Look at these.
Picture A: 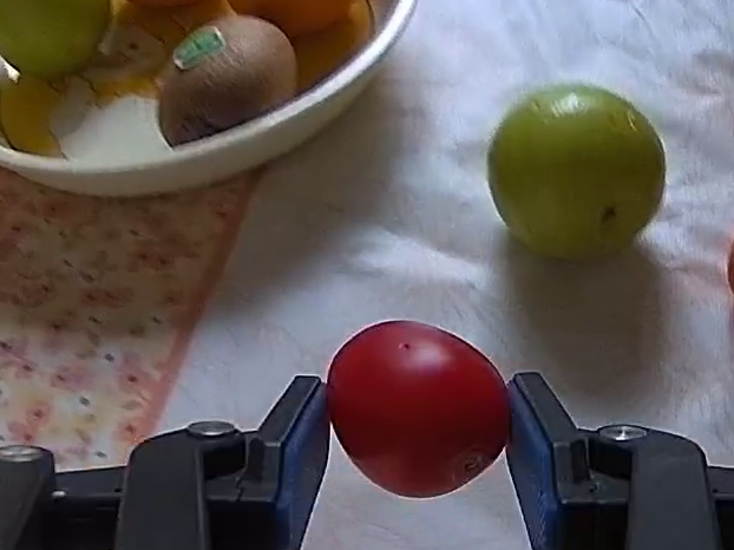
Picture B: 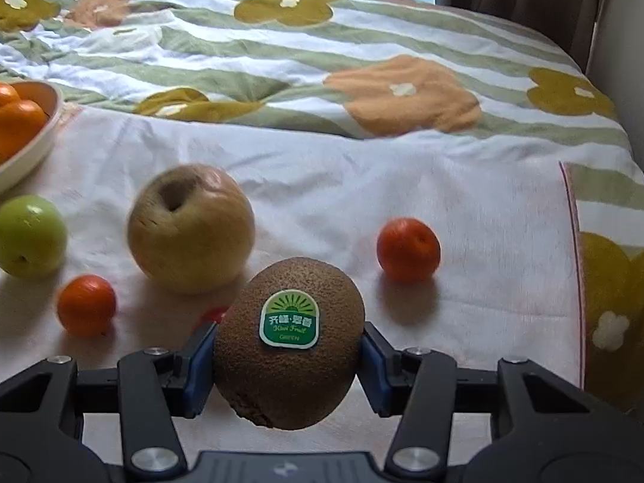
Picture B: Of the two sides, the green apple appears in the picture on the left.
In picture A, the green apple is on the right.
